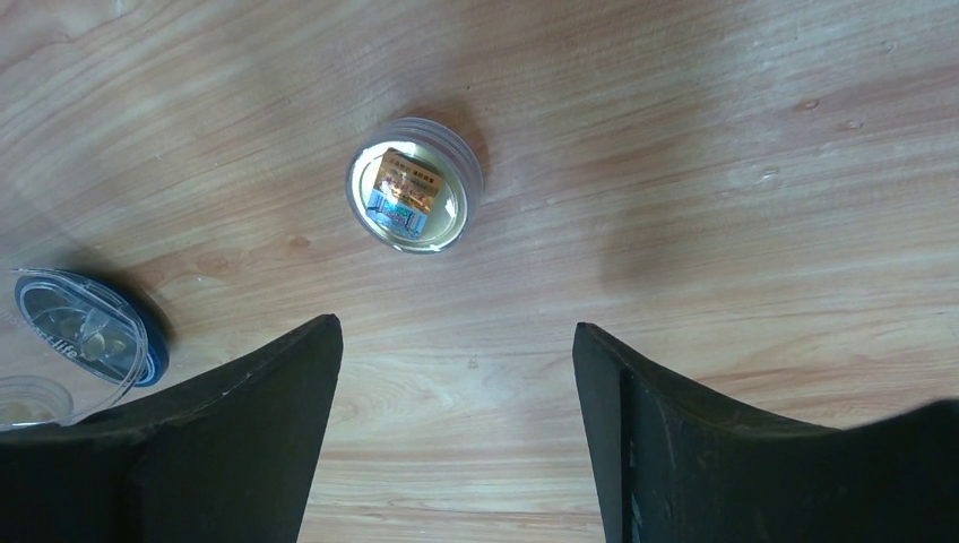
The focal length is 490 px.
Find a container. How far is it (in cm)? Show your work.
Location: (414, 174)
Opposite edges: (355, 155), (474, 214)
Size in pixels = sqrt((474 - 355)^2 + (214 - 155)^2) = 133 px
Physical size ≈ 3.8 cm
Distance = focal length * physical size / size in pixels = 490 * 3.8 / 133 = 14.0 cm
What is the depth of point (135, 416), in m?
0.073
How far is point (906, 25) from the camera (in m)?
0.102
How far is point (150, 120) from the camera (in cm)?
16.6
